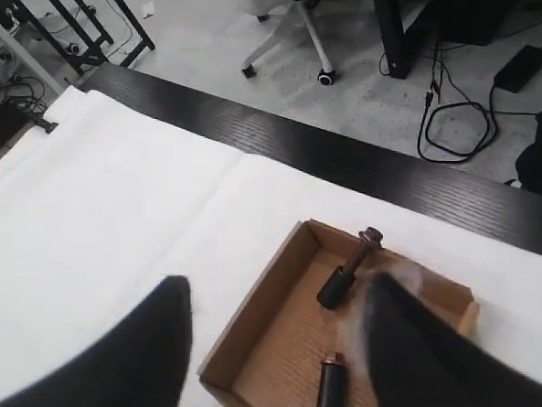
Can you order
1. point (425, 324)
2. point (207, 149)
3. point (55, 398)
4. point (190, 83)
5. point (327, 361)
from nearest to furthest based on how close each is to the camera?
point (55, 398), point (425, 324), point (327, 361), point (207, 149), point (190, 83)

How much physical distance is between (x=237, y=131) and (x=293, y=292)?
0.782 ft

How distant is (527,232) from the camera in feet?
1.202

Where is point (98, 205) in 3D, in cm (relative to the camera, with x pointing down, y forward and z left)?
(0.2, 57.5, 21.9)

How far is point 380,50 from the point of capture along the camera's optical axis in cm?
161.3

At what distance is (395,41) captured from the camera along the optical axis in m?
1.393

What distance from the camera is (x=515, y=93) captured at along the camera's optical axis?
1300 mm

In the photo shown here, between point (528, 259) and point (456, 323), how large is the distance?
3.11 inches

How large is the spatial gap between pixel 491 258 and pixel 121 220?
15.77 inches

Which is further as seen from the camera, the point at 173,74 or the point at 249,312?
the point at 173,74

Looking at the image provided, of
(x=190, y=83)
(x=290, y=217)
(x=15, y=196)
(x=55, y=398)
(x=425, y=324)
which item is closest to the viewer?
(x=55, y=398)

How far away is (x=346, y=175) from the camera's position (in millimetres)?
465

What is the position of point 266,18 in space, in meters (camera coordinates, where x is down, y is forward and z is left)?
(-0.838, 2.009, 0.021)

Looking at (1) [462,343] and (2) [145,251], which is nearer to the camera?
(1) [462,343]

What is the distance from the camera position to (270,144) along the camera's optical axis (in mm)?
529

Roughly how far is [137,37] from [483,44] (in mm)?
1673

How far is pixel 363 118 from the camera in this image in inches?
57.88

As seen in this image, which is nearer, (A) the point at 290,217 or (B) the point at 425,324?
(B) the point at 425,324

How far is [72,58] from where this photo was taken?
7.515ft

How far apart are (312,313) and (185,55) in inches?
75.77

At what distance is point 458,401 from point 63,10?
221.6cm

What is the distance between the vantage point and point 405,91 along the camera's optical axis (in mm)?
1465

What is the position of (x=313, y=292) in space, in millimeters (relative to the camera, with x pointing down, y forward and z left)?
(78, 402, -38)
